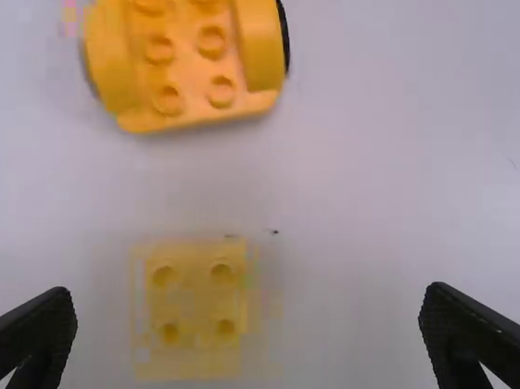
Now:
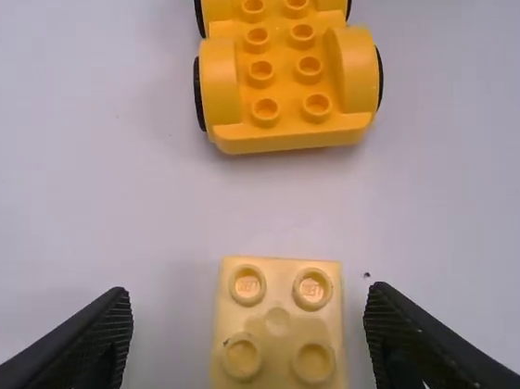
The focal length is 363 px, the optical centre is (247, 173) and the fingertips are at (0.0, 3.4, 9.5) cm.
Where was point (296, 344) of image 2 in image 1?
[211, 321]
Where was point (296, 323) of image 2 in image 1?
[209, 304]
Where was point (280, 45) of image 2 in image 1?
[179, 3]
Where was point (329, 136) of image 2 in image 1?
[237, 117]
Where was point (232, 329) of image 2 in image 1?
[154, 314]
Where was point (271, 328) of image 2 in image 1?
[188, 309]
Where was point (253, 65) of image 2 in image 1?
[149, 39]
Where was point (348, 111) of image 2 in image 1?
[254, 90]
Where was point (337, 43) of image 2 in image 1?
[238, 11]
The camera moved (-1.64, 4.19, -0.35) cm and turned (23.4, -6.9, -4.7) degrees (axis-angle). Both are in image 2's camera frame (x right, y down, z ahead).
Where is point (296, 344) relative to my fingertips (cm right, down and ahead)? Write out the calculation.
Same point in image 1: (211, 321)
Lens distortion: small
With the camera's turn undone = (211, 321) rotated by (-23.4, 6.9, 4.7) degrees = (228, 538)
Parallax in y = 538 - 344 = 194 px
Pixels from centre = 538 - 173 = 365 px
Depth = (focal length * move down - pixels from centre * move ahead) / parallax = (363 * 4.19 - 365 * (-0.35)) / 194 = (1520.97 - (-127.75)) / 194 = 1648.72 / 194 = 8.5 cm
Right of the camera = (x - centre x) * depth / focal length = (296 - 247) * 8.5 / 363 = 1.1 cm
Down from the camera = (y - centre y) * depth / focal length = (344 - 173) * 8.5 / 363 = 4.0 cm
From the fingertips = (right, down, depth) - fingertips = (1.1, 4.0, 8.5) - (0.0, 3.4, 9.5) = (1.1, 0.6, -1.0) cm
Is that point where the fingertips would close? yes
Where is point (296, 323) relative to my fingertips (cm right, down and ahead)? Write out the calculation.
Same point in image 1: (209, 304)
Lens distortion: small
With the camera's turn undone = (209, 304) rotated by (-23.4, 6.9, 4.7) degrees = (228, 509)
Parallax in y = 509 - 323 = 186 px
Pixels from centre = 509 - 173 = 336 px
Depth = (focal length * move down - pixels from centre * move ahead) / parallax = (363 * 4.19 - 336 * (-0.35)) / 186 = (1520.97 - (-117.6)) / 186 = 1638.57 / 186 = 8.8 cm
Right of the camera = (x - centre x) * depth / focal length = (296 - 247) * 8.8 / 363 = 1.2 cm
Down from the camera = (y - centre y) * depth / focal length = (323 - 173) * 8.8 / 363 = 3.6 cm
From the fingertips = (right, down, depth) - fingertips = (1.2, 3.6, 8.8) - (0.0, 3.4, 9.5) = (1.2, 0.2, -0.7) cm
Is that point where the fingertips would close? yes
